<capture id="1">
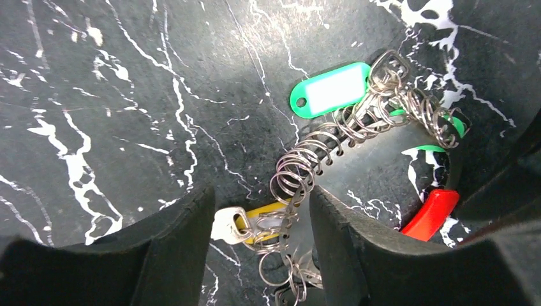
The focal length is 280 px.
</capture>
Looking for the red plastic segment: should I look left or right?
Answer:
Right.
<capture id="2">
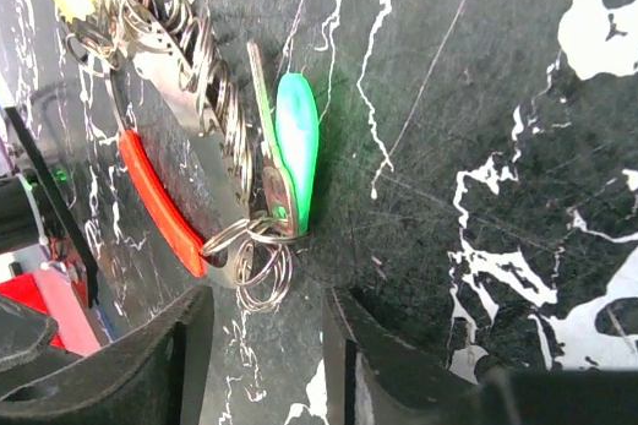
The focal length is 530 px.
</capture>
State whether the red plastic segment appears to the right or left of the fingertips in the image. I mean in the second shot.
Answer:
Left.
